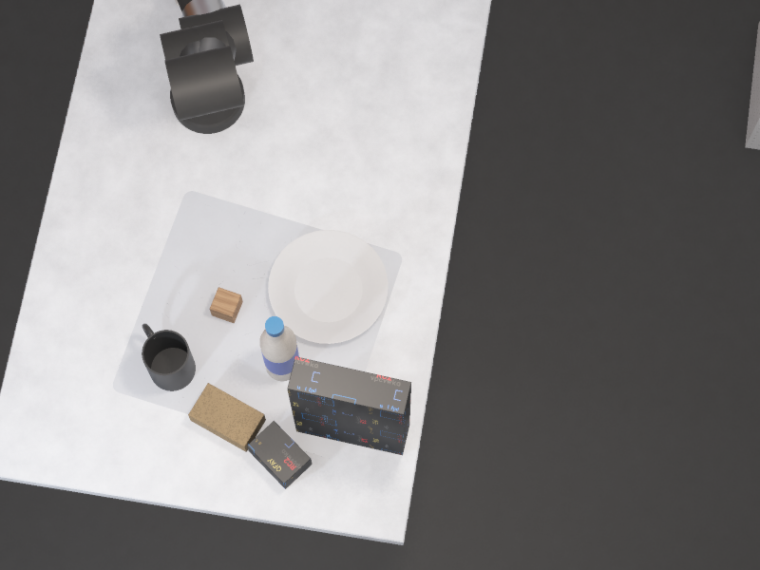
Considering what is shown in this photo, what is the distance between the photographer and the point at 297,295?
3058mm

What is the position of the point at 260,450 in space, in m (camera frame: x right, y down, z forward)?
(-0.198, 0.275, 2.931)

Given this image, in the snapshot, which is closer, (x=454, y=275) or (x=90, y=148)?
(x=90, y=148)

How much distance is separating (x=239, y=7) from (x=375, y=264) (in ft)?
1.639

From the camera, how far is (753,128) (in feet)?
12.204

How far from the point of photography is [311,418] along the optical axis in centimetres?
287.0

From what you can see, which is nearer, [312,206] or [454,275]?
[312,206]

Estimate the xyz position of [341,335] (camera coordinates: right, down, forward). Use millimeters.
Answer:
(-66, 87, 3020)

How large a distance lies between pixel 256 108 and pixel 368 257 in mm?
353

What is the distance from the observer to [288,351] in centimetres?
287.7

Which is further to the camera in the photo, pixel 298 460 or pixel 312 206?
pixel 312 206

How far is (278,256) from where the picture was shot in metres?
3.060

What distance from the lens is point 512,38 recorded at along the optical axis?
3.898m

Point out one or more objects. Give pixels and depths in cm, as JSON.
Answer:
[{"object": "plate", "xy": [328, 286], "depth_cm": 306.3}, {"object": "mug", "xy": [167, 359], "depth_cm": 302.4}]

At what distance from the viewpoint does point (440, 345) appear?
367.9 cm

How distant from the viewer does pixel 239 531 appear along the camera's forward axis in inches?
140.15

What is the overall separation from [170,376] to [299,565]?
761 mm

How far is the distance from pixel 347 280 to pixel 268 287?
13.8 centimetres
